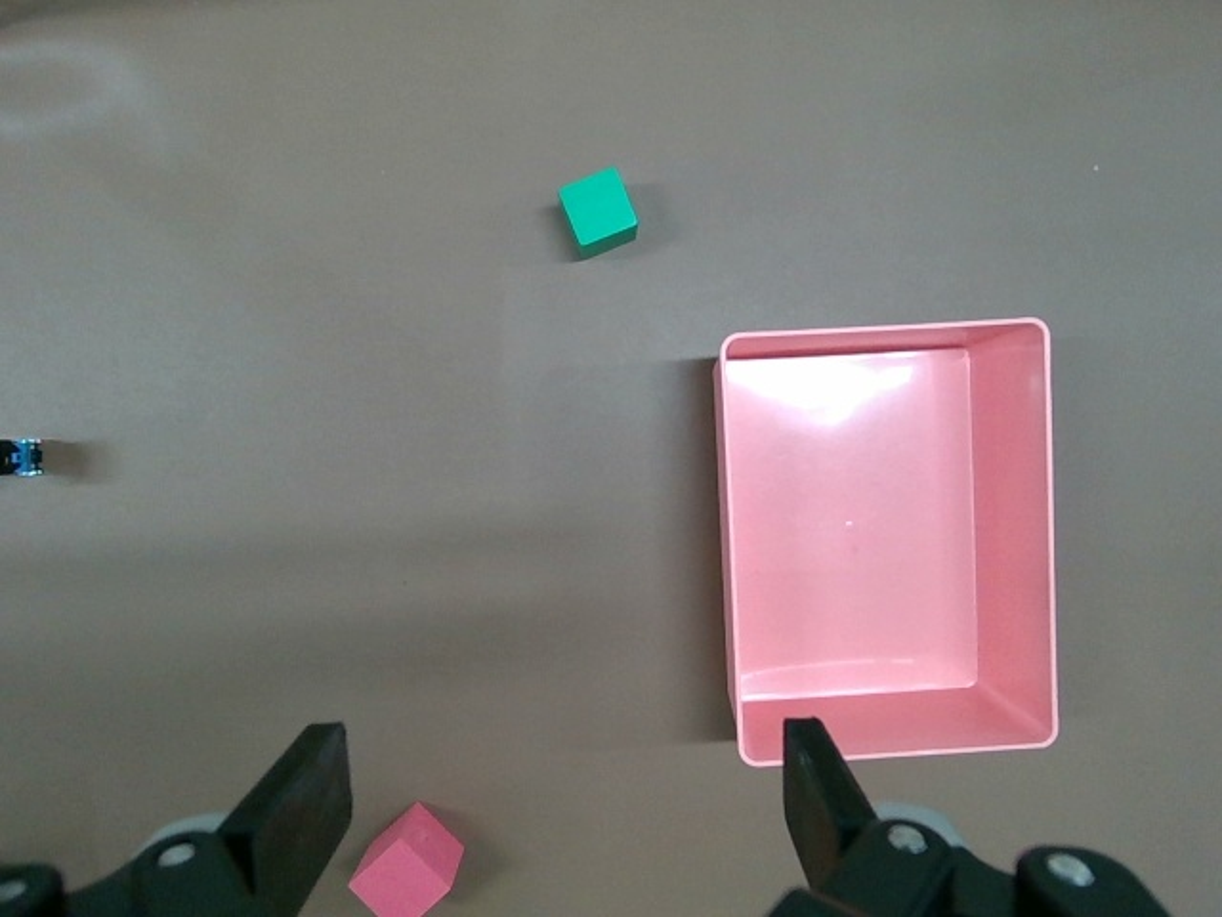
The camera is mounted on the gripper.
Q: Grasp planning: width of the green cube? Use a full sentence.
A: A grasp on the green cube requires a jaw opening of about 5 cm.
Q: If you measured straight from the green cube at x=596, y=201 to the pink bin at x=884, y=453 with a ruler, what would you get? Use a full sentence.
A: The segment joining the green cube at x=596, y=201 and the pink bin at x=884, y=453 has a length of 32 cm.
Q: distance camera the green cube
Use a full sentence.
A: The camera's distance to the green cube comes out to 58 cm.
